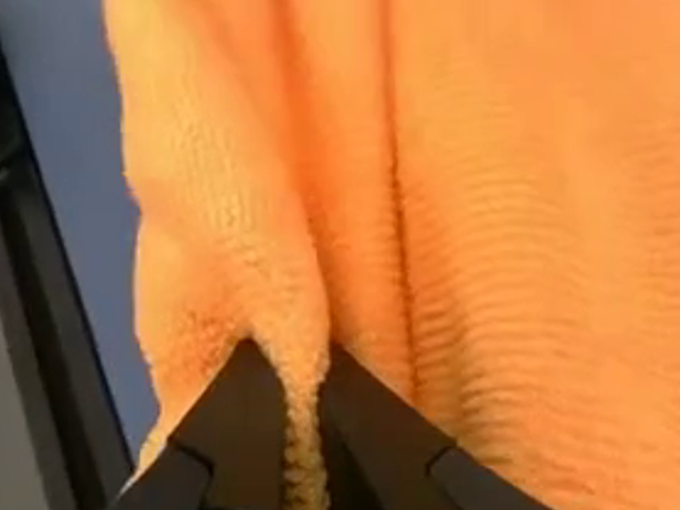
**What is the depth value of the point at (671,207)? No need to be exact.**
~11 cm.

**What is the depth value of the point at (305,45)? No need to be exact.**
~13 cm.

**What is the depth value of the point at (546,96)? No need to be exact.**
~12 cm.

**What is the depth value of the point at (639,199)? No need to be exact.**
~12 cm.

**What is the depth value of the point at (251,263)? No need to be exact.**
~10 cm.

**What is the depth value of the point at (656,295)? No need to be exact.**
~11 cm.

